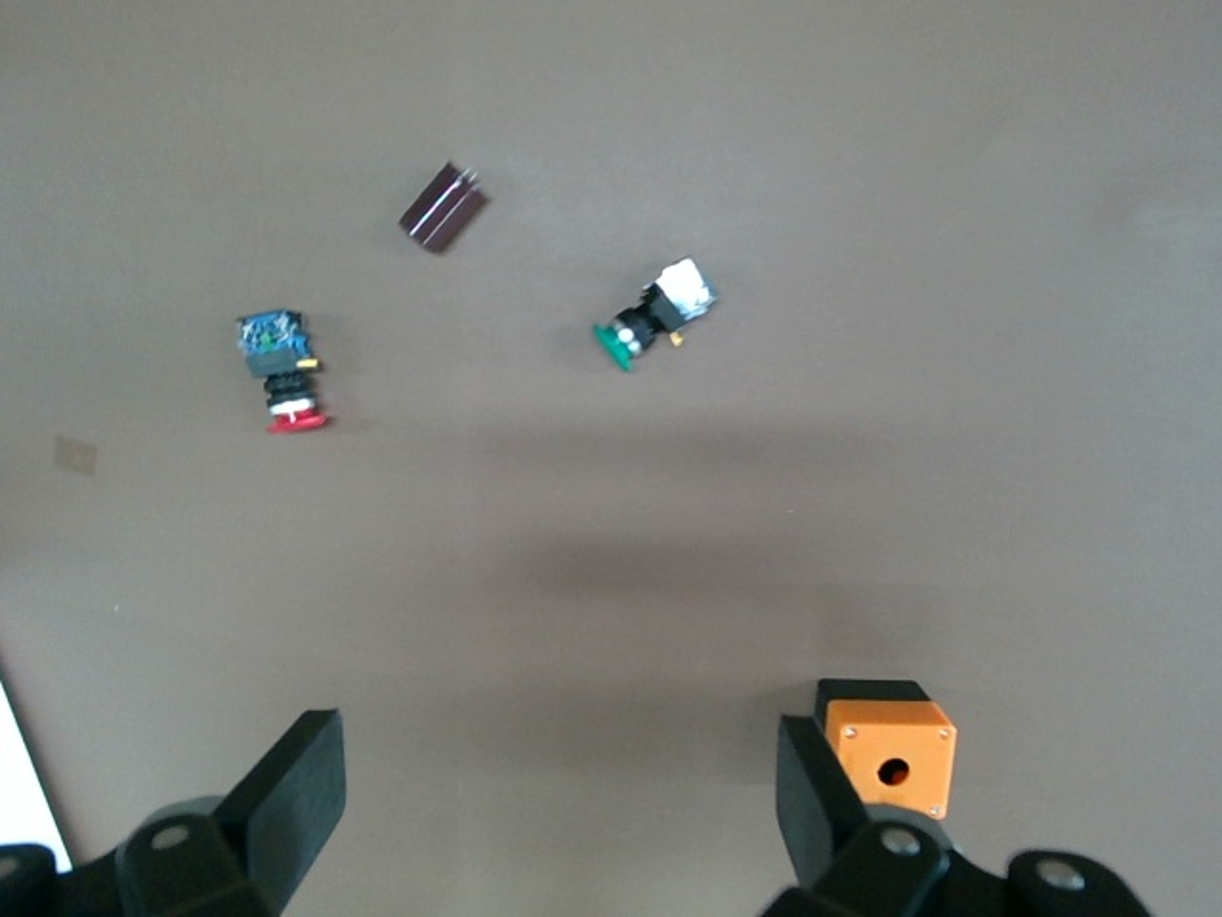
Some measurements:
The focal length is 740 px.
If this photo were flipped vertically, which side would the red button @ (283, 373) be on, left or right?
Left.
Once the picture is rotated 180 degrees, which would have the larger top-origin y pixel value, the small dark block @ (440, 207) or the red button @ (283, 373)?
The small dark block.
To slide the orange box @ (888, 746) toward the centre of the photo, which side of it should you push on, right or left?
Right.
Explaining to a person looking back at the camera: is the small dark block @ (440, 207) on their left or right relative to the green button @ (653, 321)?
Right.
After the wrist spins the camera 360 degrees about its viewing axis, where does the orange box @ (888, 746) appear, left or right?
Right.
